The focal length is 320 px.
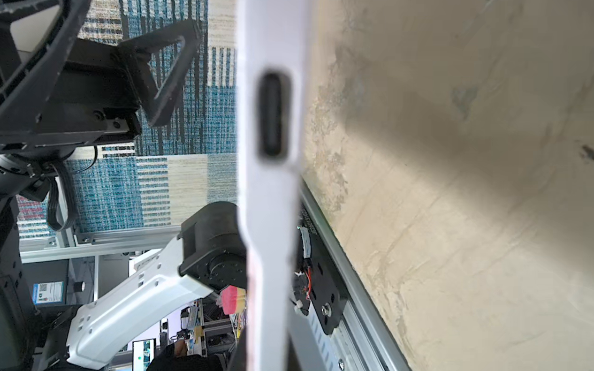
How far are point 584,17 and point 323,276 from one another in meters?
0.287

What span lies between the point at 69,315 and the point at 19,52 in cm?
33.5

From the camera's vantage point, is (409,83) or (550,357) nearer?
(550,357)

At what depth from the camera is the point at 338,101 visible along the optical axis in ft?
1.043

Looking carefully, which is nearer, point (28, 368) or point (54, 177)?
point (54, 177)

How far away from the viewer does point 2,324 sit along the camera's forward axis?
0.998 feet

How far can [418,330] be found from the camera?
23.8 centimetres

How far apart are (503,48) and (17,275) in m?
0.453

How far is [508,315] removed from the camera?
0.575ft

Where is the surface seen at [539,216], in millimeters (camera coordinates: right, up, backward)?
(108, -12, -157)

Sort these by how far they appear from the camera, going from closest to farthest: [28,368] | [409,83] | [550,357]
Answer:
[550,357] → [409,83] → [28,368]

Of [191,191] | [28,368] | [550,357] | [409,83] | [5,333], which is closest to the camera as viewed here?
[550,357]

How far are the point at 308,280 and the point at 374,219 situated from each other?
0.501 feet

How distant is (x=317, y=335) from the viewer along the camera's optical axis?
15.82 inches

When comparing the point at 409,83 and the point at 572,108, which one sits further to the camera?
the point at 409,83

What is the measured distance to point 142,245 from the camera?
2.306 feet

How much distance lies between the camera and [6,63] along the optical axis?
0.458 ft

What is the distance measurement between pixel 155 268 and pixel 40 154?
0.183 metres

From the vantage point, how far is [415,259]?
0.234 meters

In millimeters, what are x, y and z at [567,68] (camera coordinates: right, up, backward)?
(110, 46, -140)

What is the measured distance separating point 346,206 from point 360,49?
138 mm

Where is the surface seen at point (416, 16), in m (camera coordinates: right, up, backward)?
(0.078, 0.106, -0.213)

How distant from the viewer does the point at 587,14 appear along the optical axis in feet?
0.431
